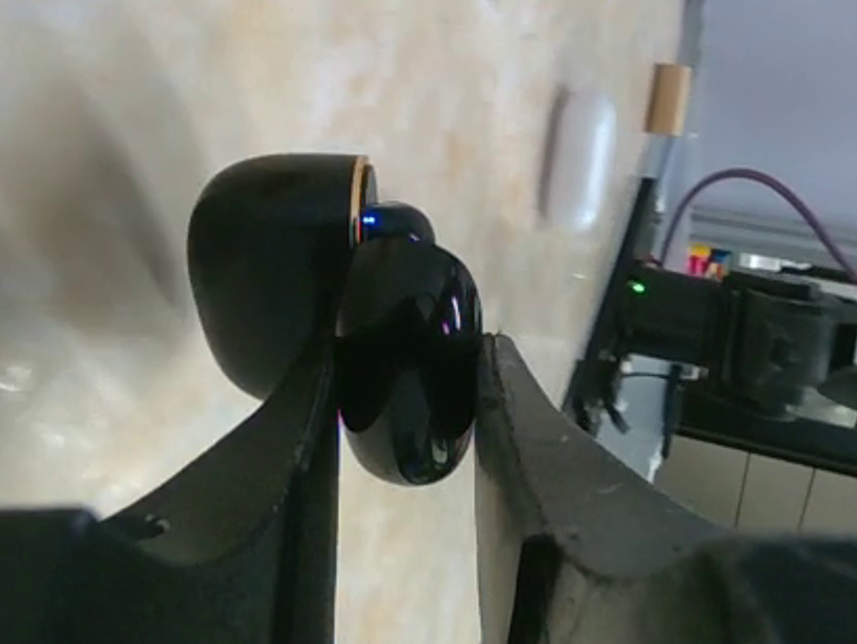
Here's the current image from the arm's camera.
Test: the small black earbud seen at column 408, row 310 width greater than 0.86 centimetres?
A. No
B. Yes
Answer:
B
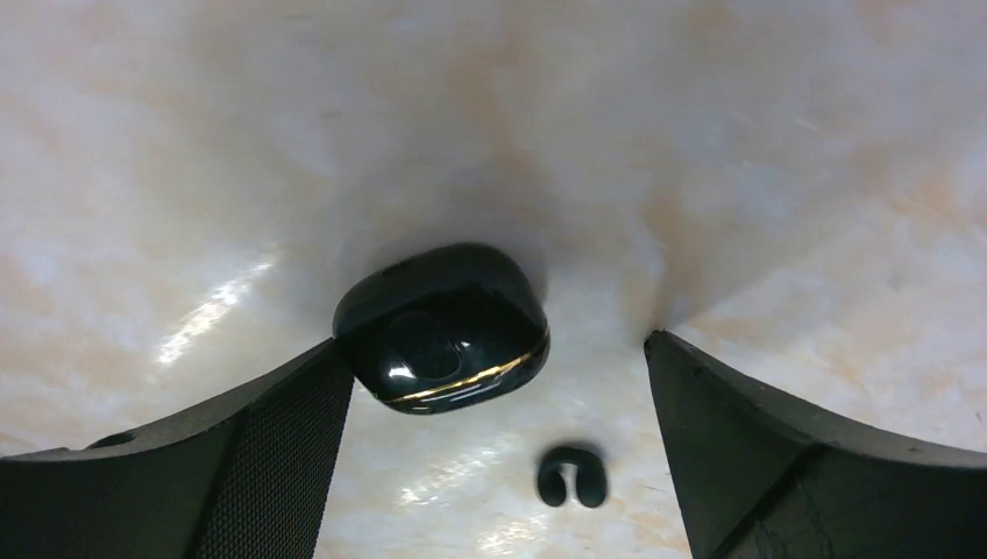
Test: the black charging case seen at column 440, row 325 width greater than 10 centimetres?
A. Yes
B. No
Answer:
B
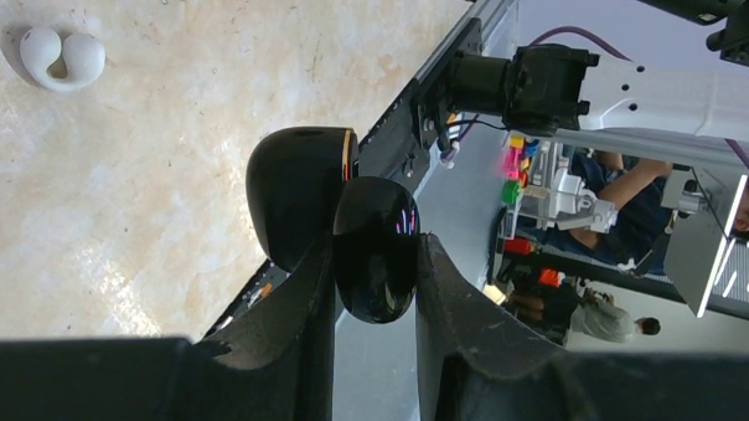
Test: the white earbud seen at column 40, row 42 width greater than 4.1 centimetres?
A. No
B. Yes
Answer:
A
